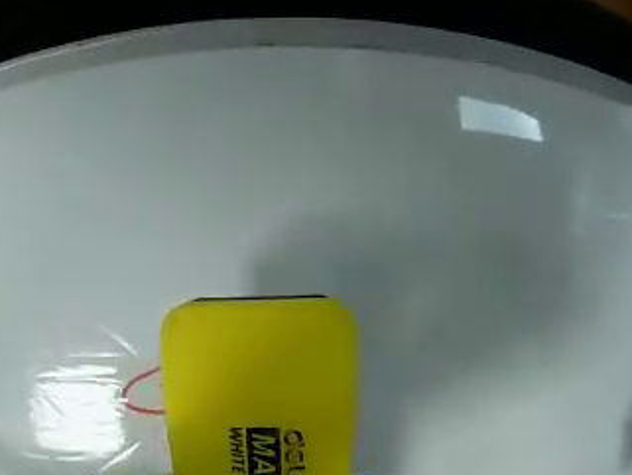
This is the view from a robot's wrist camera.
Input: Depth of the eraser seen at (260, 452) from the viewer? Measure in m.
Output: Roughly 0.085 meters from the viewpoint.
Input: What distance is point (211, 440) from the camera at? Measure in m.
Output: Looks like 0.085 meters.
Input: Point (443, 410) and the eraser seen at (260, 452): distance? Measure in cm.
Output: Roughly 10.4 centimeters.
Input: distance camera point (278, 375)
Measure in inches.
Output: 3.4 inches.
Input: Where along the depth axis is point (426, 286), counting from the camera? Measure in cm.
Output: I'd say 16.4 centimeters.
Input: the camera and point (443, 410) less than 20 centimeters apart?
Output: yes
